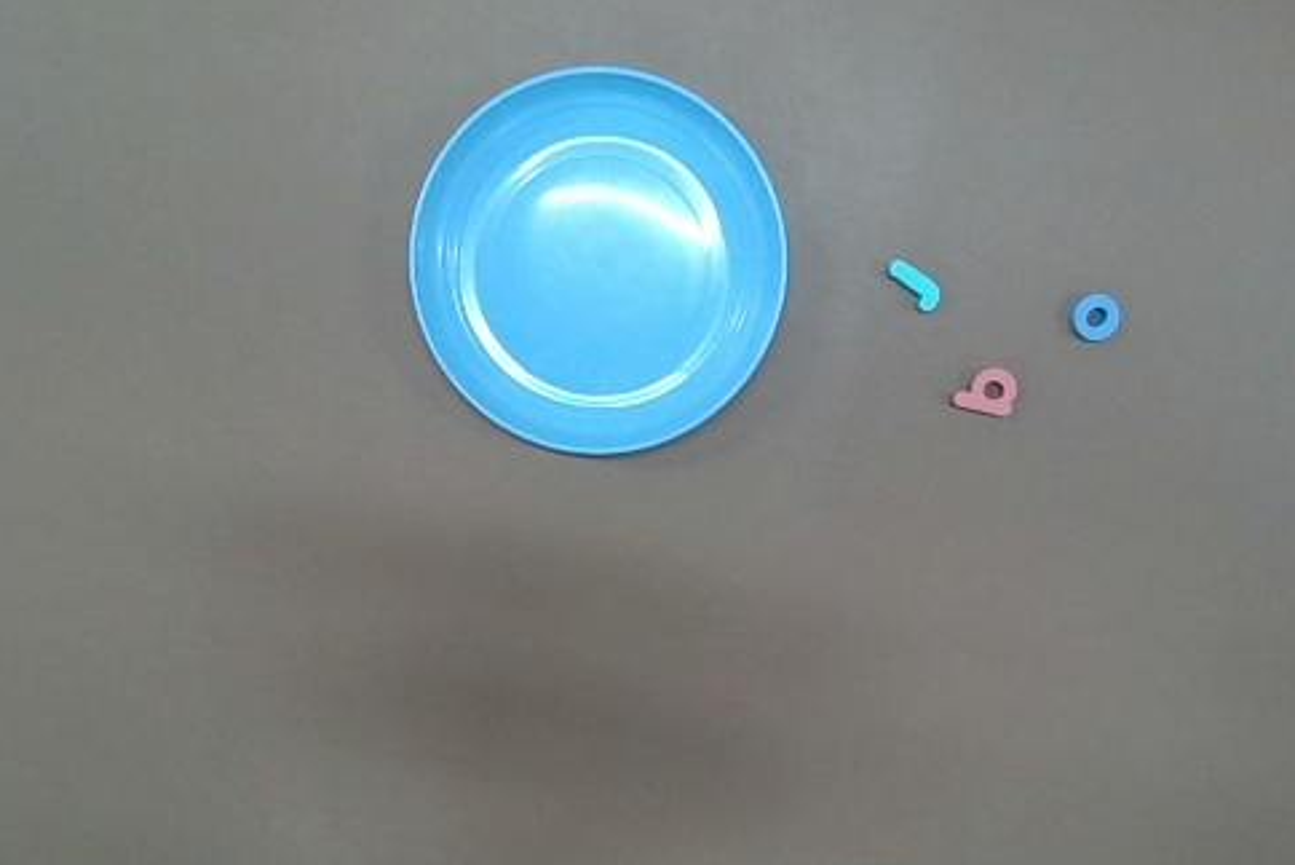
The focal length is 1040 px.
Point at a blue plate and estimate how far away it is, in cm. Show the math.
Position in the image: (598, 237)
Edge pixels: (598, 68), (598, 453)
Size in pixels = 453 - 68 = 385 px
Real size ≈ 19.8 cm
Depth = focal length * real size / size in pixels = 1040 * 19.8 / 385 = 53.5 cm
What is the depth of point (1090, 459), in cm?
58.1
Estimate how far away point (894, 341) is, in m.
0.570
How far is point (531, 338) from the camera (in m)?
0.565
